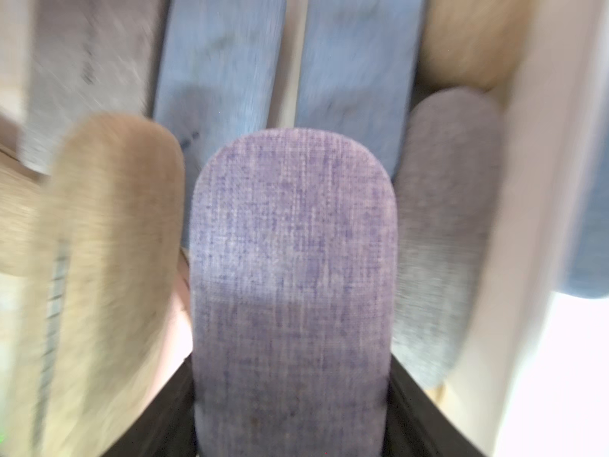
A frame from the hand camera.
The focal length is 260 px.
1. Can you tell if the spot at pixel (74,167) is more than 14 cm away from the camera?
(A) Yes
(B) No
(B) No
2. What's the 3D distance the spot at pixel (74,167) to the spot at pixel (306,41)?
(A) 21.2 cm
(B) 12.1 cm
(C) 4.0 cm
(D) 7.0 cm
(B) 12.1 cm
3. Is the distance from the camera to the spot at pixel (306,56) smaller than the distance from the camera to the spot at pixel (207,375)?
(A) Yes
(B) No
(B) No
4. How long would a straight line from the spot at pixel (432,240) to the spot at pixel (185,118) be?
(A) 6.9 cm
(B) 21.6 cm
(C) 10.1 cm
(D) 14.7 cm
(D) 14.7 cm
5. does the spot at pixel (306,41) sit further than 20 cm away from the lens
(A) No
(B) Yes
(A) No
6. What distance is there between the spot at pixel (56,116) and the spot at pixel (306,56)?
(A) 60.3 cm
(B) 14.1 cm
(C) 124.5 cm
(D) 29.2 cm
(B) 14.1 cm
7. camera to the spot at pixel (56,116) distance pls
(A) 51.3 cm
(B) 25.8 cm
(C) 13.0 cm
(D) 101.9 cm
(C) 13.0 cm
